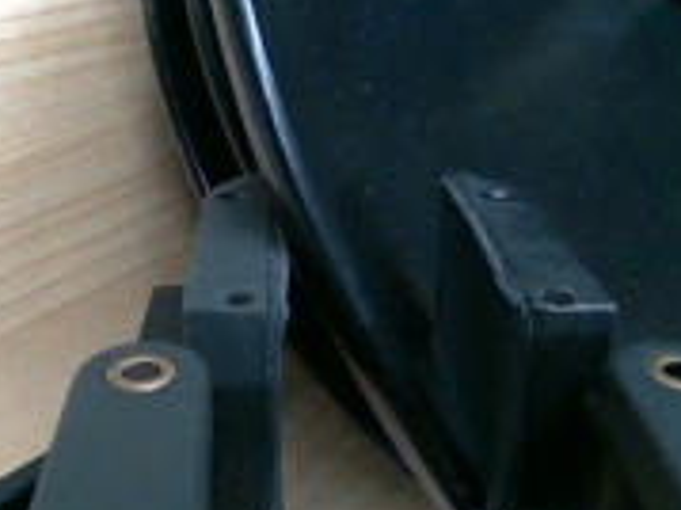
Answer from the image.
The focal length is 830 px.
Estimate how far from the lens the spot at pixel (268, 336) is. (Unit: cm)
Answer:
8 centimeters
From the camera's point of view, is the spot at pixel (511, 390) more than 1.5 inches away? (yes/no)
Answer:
yes
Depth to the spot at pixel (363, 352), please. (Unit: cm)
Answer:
9 centimeters
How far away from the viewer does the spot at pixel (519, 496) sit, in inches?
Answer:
3 inches
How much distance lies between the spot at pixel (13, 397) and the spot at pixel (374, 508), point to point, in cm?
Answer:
7 centimeters
